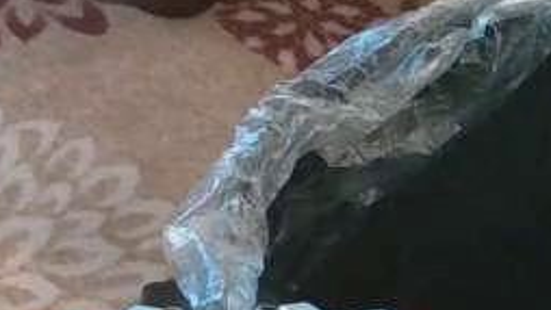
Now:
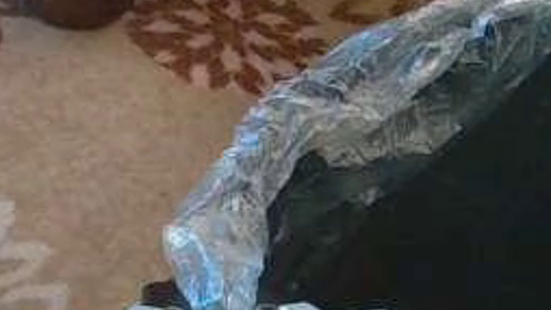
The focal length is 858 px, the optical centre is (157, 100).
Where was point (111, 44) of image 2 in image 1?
[205, 30]
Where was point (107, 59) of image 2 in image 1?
[203, 44]
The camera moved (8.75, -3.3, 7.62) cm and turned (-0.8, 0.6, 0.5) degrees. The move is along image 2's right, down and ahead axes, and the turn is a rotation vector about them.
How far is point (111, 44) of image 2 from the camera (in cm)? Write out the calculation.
Same point in image 1: (205, 30)
Lens distortion: small
With the camera's turn undone = (205, 30) rotated by (0.8, -0.6, -0.5) degrees = (195, 18)
Parallax in x = 195 - 111 = 84 px
Pixels from centre = 195 - 157 = 38 px
Depth = (focal length * move right - pixels from centre * move ahead) / parallax = (858 * 8.75 - 38 * 7.62) / 84 = (7507.5 - 289.56) / 84 = 7217.94 / 84 = 85.9 cm
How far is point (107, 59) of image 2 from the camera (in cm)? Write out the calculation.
Same point in image 1: (203, 44)
Lens distortion: small
With the camera's turn undone = (203, 44) rotated by (0.8, -0.6, -0.5) degrees = (193, 32)
Parallax in x = 193 - 107 = 86 px
Pixels from centre = 193 - 157 = 36 px
Depth = (focal length * move right - pixels from centre * move ahead) / parallax = (858 * 8.75 - 36 * 7.62) / 86 = (7507.5 - 274.32) / 86 = 7233.18 / 86 = 84.1 cm
